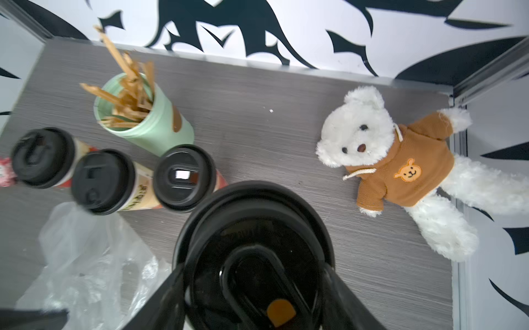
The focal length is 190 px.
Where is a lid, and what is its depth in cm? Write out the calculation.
Location: (103, 178)
Opposite edges: (74, 172), (132, 190)
Apparent size = √((132 − 74)² + (190 − 172)²) = 61 px
Actual size ≈ 8.0 cm
Depth = focal length × actual size ÷ apparent size = 190 × 8.0 ÷ 61 = 24.9 cm
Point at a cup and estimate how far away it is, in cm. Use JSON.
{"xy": [188, 178], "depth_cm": 24.3}
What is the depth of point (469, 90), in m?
0.424
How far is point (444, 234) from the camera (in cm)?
31.7
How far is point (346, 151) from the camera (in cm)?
34.7
